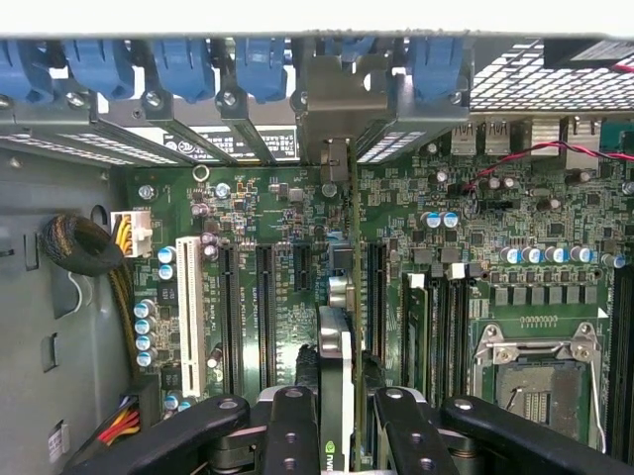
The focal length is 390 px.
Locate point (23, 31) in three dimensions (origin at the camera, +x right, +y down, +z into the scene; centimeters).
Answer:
(-4.8, -3.5, 6.4)

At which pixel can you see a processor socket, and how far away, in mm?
(539, 382), 225 mm

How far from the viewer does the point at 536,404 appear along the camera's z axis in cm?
22.6

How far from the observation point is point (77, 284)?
169 mm

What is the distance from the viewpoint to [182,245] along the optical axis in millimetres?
202

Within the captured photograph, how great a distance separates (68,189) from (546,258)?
248mm

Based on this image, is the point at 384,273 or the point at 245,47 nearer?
the point at 245,47

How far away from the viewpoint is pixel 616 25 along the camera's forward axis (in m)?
0.065

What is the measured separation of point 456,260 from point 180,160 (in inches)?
6.12

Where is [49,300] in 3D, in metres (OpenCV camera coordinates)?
(-0.109, 0.024, 0.158)

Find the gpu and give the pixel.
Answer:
[336,360]

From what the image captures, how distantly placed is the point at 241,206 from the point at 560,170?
18.0 centimetres

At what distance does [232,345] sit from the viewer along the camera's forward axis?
0.719 ft

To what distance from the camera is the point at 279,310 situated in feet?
0.719

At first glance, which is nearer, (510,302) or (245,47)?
(245,47)

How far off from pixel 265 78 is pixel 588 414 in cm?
26.1

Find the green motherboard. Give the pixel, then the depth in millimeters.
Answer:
(259,207), 214 millimeters

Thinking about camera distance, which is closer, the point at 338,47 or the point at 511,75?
the point at 338,47

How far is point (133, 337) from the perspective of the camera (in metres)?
0.215

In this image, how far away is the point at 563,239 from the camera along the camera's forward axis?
220mm
